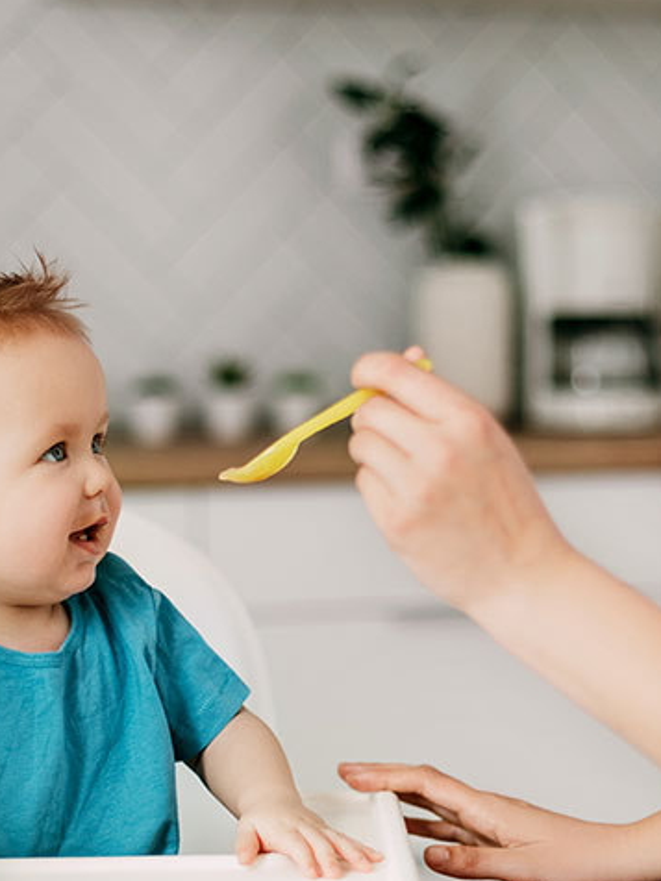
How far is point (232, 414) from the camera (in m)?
2.711
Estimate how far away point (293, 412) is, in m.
2.721
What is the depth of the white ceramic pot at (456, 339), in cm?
279.7
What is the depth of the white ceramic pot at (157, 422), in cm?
264.5
